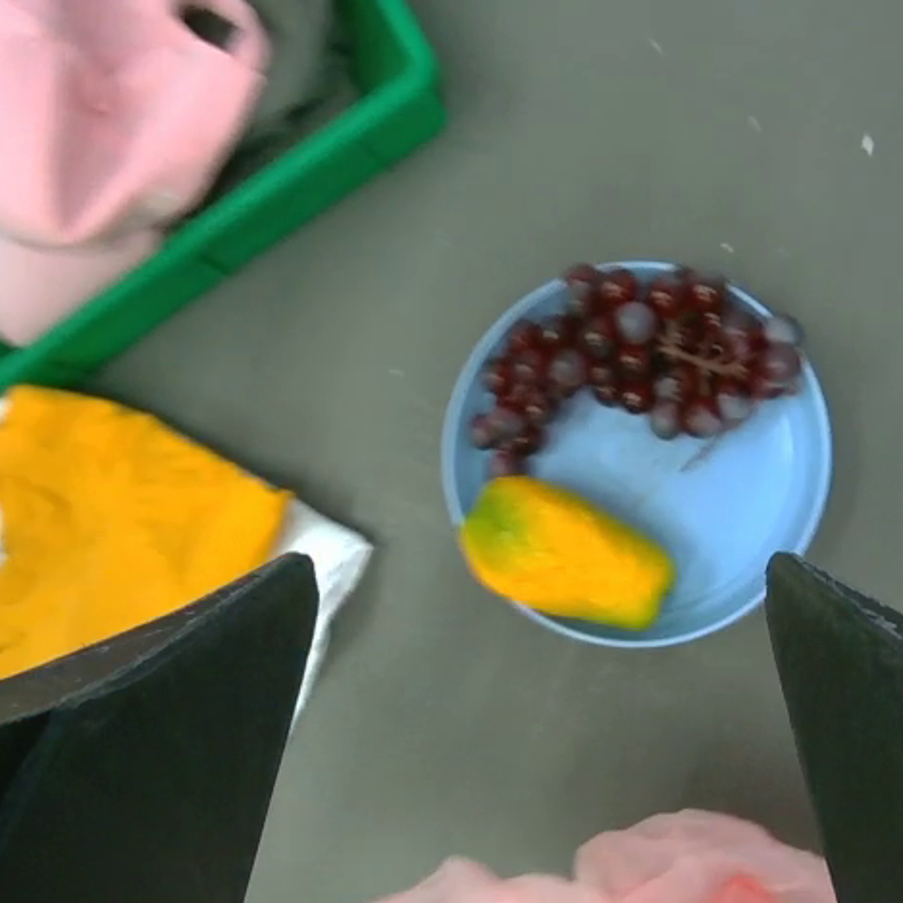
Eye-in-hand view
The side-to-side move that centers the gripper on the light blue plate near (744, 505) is 4.0 inches right.
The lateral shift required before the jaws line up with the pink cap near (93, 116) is 9.9 inches left.
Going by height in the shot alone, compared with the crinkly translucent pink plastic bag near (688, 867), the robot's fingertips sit higher.
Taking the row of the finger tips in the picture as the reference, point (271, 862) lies below it.
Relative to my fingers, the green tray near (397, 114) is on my left.
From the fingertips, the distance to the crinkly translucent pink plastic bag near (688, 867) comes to 7.6 inches.
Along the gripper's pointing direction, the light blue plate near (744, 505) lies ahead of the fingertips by 6.2 inches.
